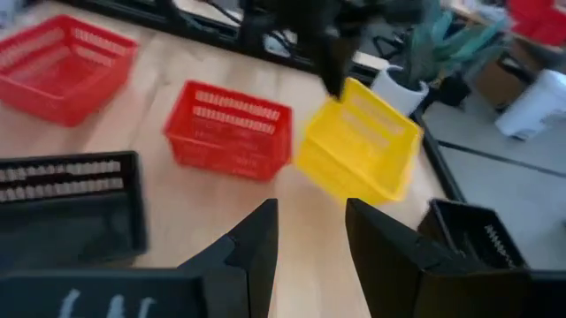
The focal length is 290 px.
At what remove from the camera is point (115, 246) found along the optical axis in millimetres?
269

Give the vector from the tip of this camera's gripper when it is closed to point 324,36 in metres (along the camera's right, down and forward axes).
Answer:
(0.030, -0.145, 0.179)

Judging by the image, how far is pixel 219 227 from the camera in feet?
1.038

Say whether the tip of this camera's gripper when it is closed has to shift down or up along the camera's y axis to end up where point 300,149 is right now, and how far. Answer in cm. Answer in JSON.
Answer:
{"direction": "up", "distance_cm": 3.1}

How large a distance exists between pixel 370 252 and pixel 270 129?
35.4cm

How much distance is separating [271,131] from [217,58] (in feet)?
0.686

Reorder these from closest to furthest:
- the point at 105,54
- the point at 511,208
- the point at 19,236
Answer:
1. the point at 19,236
2. the point at 105,54
3. the point at 511,208

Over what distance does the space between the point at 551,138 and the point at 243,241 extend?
13.125ft

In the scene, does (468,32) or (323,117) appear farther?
(468,32)

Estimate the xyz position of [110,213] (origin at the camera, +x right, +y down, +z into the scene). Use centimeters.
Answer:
(-17.5, 5.2, 28.8)

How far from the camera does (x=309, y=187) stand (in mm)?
394

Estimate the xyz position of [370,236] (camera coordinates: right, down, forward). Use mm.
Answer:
(25, 22, 83)

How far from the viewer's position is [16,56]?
0.340m

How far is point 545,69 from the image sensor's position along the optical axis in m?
2.607

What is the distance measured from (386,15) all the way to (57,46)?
42.6cm

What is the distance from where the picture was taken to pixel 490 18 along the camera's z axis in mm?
2068

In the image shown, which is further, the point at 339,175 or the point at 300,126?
the point at 300,126

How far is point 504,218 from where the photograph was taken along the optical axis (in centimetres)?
181.0

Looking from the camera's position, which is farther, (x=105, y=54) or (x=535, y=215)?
(x=535, y=215)

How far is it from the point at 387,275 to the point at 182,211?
0.280 m

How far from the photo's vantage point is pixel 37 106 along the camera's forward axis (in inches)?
12.53

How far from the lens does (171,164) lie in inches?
13.80

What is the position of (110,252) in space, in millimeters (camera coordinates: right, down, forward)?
(-160, 84, 264)

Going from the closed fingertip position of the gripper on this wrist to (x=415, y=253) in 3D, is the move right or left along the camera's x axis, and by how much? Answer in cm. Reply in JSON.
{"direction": "right", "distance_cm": 1.9}

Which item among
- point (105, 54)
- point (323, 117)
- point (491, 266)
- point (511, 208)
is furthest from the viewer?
point (511, 208)

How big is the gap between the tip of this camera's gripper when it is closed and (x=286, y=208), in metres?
0.255

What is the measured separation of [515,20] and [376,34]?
4.681ft
